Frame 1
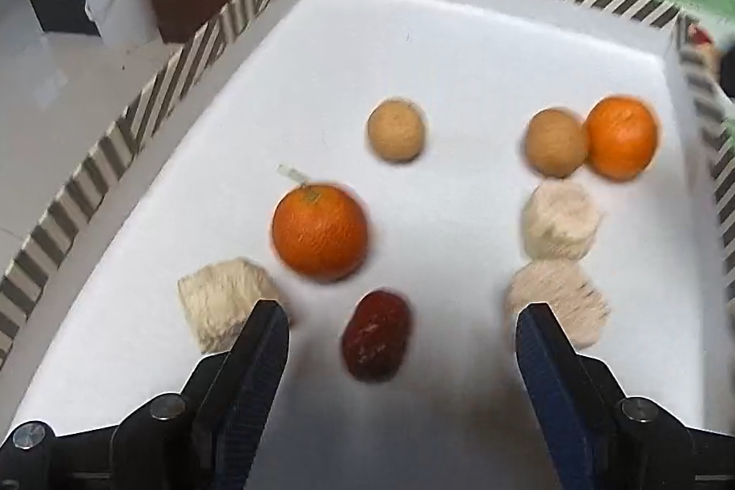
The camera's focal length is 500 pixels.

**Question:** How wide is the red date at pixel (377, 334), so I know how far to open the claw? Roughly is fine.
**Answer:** 2 cm

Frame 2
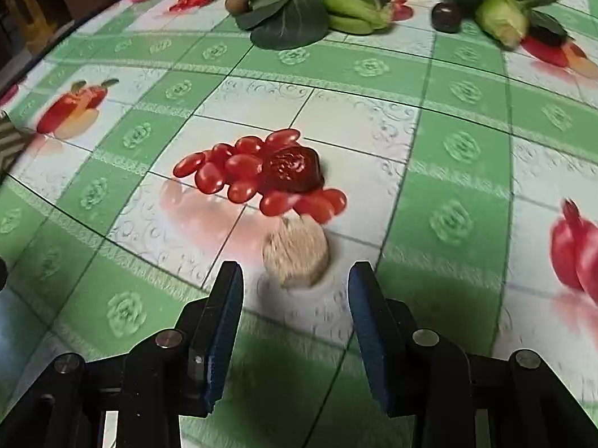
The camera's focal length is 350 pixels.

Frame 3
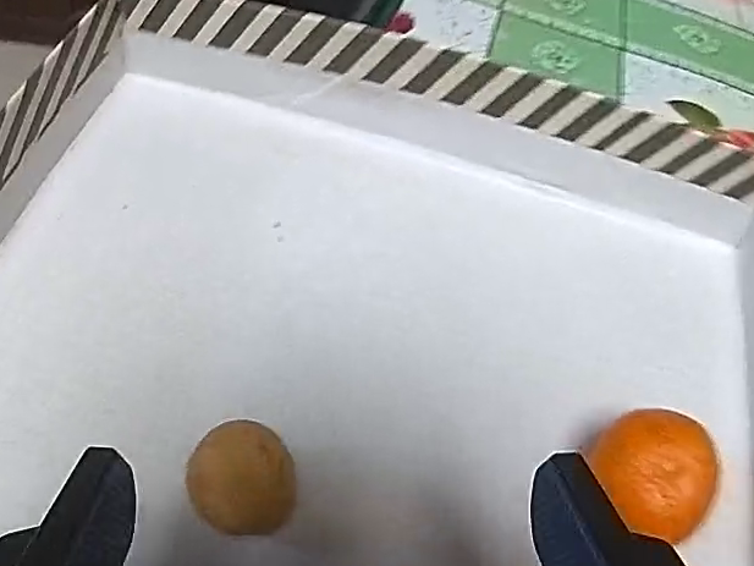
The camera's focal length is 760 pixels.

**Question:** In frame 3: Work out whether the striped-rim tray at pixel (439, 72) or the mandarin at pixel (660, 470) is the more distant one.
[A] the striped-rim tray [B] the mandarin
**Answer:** A

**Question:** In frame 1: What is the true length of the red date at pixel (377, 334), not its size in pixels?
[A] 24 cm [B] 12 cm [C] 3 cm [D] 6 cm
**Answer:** C

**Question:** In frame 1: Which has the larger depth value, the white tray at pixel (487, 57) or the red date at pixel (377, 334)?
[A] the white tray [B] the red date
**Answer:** A

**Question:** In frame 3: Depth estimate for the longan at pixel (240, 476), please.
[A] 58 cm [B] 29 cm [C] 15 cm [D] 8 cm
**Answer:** C

